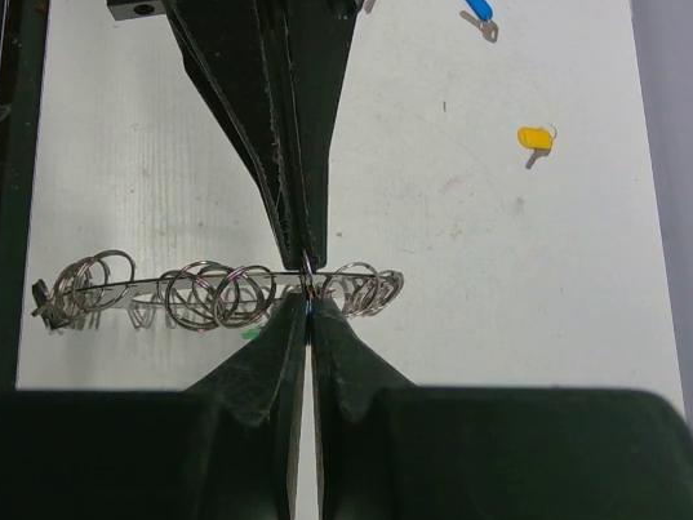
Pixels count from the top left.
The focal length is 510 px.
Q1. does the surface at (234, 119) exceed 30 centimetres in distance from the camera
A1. no

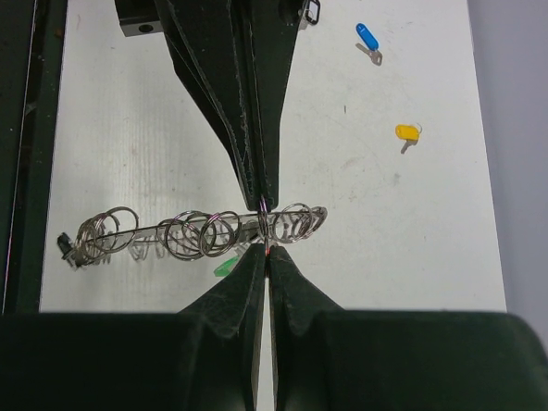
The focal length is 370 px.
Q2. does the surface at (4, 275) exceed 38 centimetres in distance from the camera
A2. no

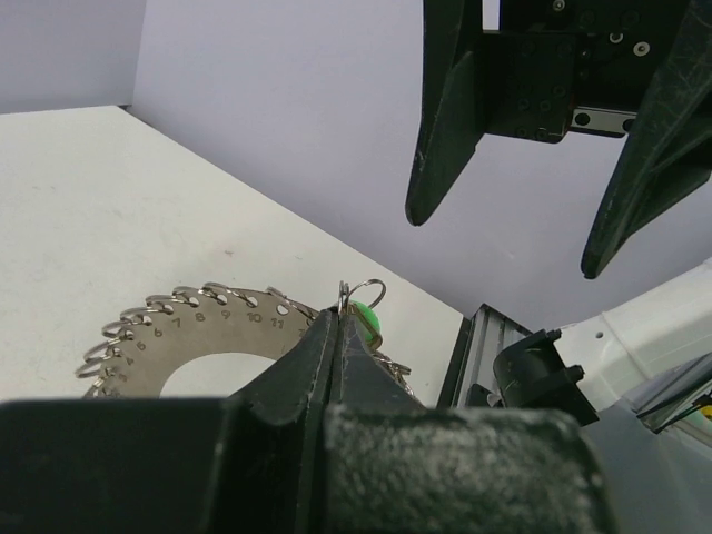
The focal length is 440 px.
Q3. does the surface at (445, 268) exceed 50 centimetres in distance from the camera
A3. yes

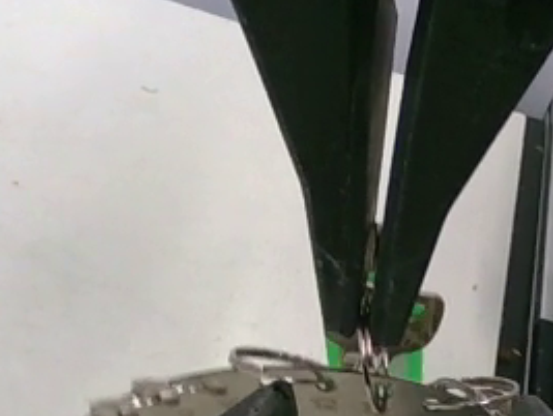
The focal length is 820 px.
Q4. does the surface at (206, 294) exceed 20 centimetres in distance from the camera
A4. yes

